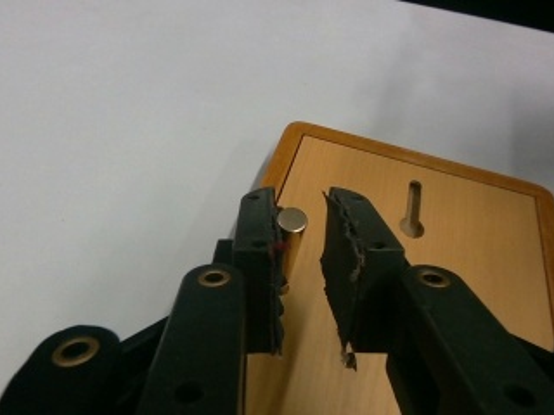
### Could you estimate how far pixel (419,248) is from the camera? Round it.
14 centimetres

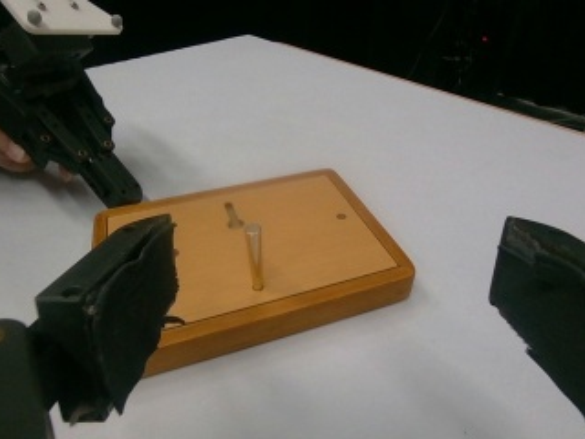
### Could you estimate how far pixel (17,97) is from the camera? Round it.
24 centimetres

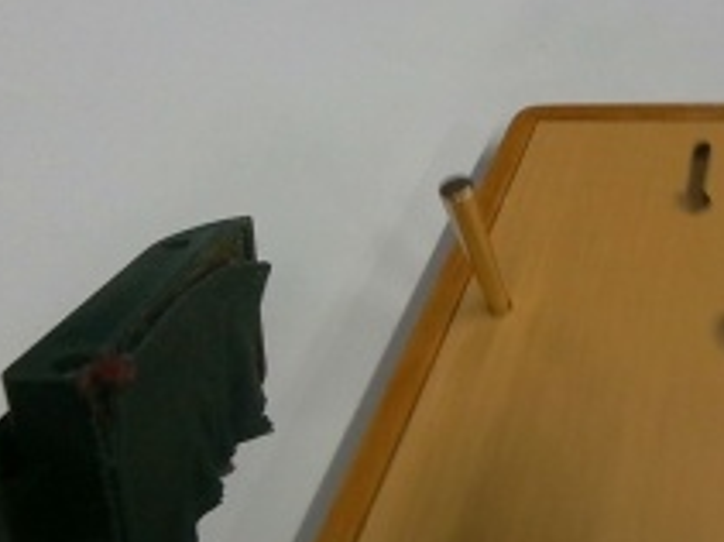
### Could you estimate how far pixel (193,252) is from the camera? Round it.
9 centimetres

